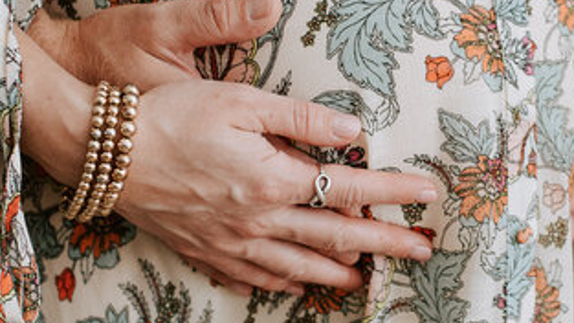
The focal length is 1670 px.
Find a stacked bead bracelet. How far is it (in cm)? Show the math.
Location: (105, 153)
Endpoints: (87, 221), (125, 87)
Apparent span = √((125 - 87)² + (221 - 87)²) = 139 px
Actual span ≈ 6.2 cm
Distance = focal length × actual span / apparent span = 1670 × 6.2 / 139 = 74.5 cm
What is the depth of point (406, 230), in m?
0.771
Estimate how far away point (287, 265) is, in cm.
77.7
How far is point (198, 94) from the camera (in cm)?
74.6
